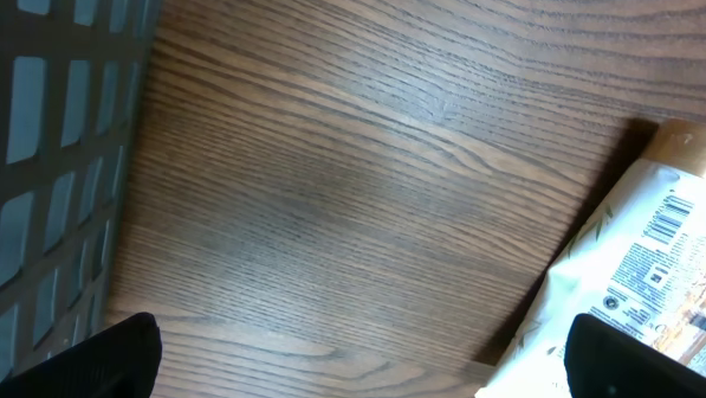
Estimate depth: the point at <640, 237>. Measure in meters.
Maybe 0.214 meters.
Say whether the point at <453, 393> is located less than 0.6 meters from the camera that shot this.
yep
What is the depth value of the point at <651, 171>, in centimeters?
That's 21.3 centimeters.
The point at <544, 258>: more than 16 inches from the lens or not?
nope
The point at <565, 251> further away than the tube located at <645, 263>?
yep
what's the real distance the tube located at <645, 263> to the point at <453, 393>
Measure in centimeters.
About 15.9 centimeters, straight-line.
